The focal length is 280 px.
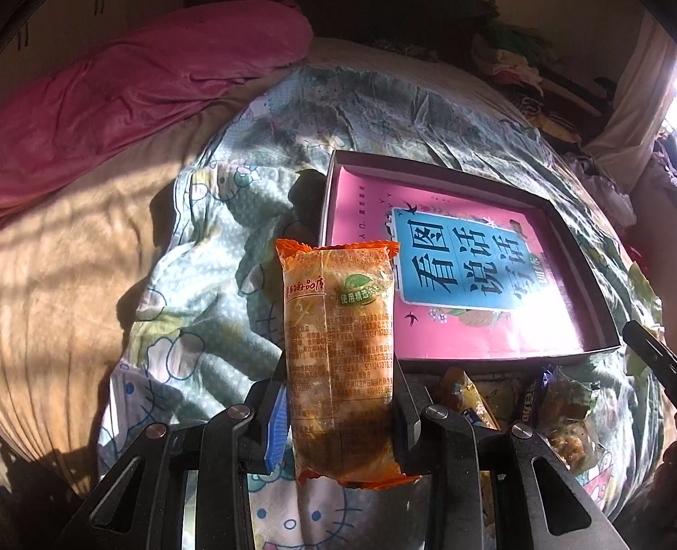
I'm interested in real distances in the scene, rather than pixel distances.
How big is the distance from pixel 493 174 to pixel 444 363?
14.14 inches

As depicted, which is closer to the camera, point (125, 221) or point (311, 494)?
point (311, 494)

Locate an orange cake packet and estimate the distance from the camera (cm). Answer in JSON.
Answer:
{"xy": [338, 351], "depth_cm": 9.5}

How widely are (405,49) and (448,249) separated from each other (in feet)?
5.444

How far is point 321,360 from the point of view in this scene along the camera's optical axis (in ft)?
0.309

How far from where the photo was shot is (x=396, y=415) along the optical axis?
84 millimetres

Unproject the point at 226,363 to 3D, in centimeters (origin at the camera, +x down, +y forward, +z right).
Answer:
(5.5, 16.2, -7.0)

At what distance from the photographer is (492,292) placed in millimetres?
229

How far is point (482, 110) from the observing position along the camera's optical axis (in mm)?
661

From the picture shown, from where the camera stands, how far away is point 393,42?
1265 mm

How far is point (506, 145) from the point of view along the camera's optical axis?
1.656 ft

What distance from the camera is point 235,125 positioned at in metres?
0.352

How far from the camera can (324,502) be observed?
126mm

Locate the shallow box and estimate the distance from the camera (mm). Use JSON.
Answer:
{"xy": [573, 264], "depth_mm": 260}

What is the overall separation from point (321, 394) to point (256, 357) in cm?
8.3

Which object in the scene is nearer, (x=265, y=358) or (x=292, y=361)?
(x=292, y=361)

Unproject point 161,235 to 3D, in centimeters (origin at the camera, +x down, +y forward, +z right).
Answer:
(-3.9, 23.3, -16.9)

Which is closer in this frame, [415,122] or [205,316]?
[205,316]

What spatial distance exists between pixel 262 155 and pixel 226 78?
1.211ft

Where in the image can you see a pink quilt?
[131,89]
